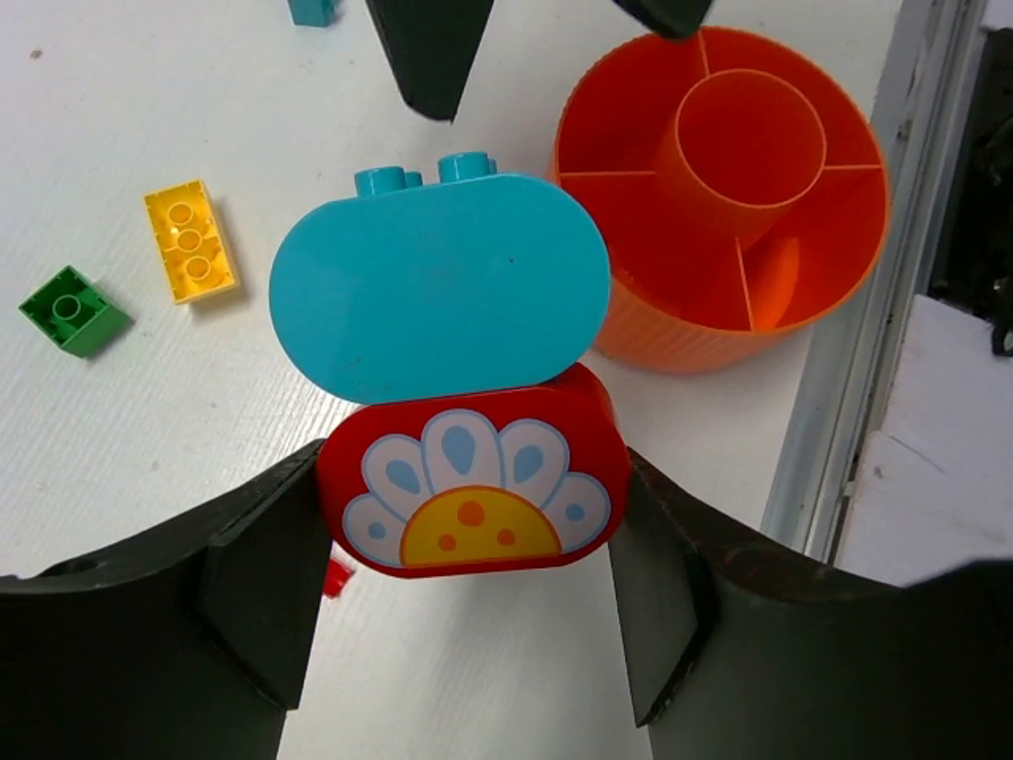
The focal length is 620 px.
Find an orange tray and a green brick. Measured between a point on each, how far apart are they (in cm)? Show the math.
Orange tray: pixel (725, 170), depth ≈ 29.2 cm
Green brick: pixel (68, 307), depth ≈ 31.2 cm
Gap across the image ≈ 33.1 cm
Depth gap = 31.2 - 29.2 = 2.0 cm
Total distance = √(gap across the image² + depth gap²) = √(33.1² + 2.0²) = 33.2 cm
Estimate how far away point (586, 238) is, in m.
0.108
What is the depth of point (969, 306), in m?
0.364
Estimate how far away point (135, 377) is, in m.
0.322
